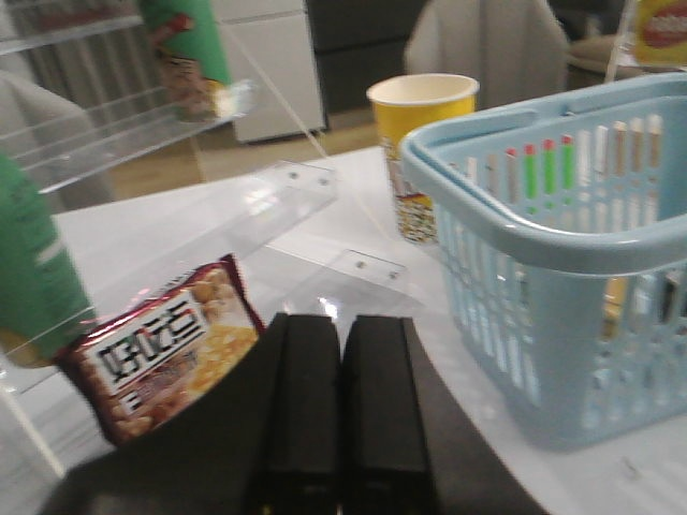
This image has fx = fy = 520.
Q: How much farther off is the surface at (361,158) than the surface at (352,355)?
A: 82.9 centimeters
Q: How much distance separates the camera from the surface at (462,291)?
A: 43.1 centimeters
Q: What is the distance between the surface at (624,93) and the surface at (352,355), measured point to point?
A: 47.9 centimeters
Q: how far is the surface at (361,158) from the surface at (462,291) in real life
A: 53.2 centimeters
Q: For this image, determine the depth of the surface at (228,381).
A: 8.7 centimeters
Q: Is the surface at (178,29) more distant from the camera than 20 centimeters?
A: yes
